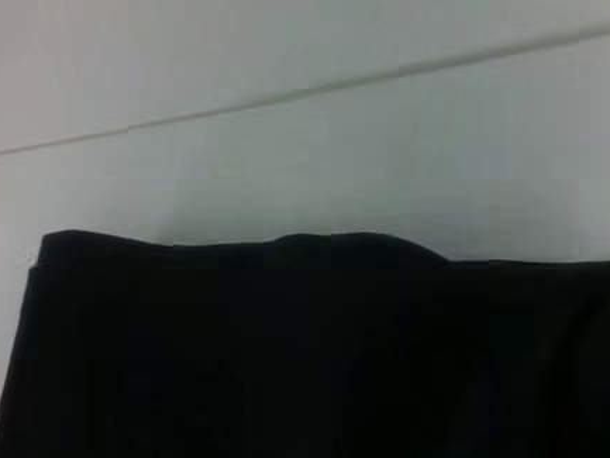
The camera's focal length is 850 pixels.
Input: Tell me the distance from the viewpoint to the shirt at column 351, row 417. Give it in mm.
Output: The camera is 225 mm from the shirt at column 351, row 417.
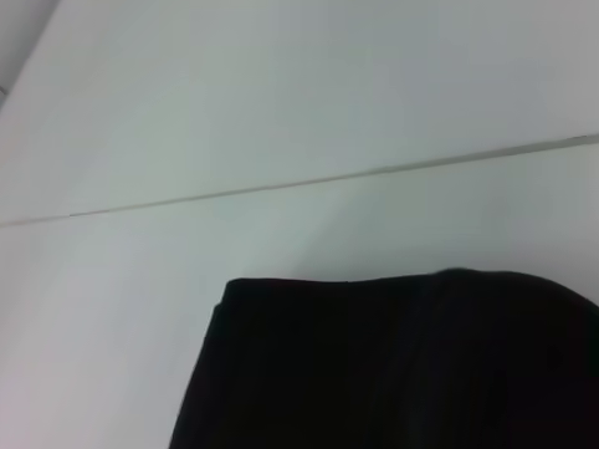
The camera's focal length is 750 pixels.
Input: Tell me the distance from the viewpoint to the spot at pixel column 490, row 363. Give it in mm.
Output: The camera is 261 mm from the spot at pixel column 490, row 363.
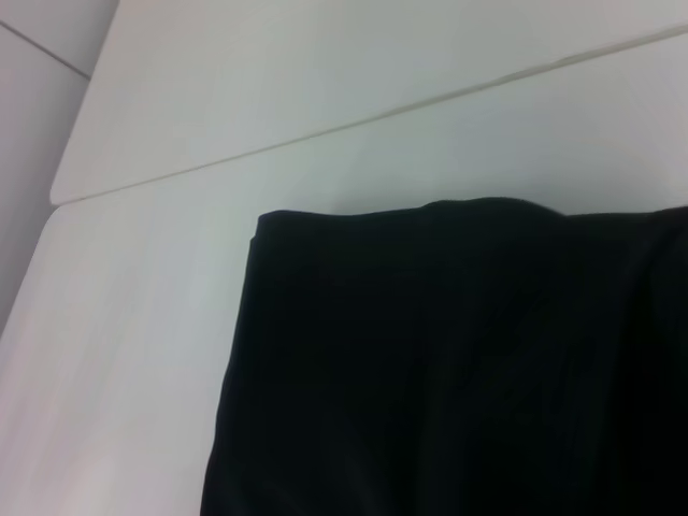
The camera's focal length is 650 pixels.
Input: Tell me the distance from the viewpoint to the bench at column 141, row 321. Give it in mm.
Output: The camera is 504 mm from the bench at column 141, row 321.
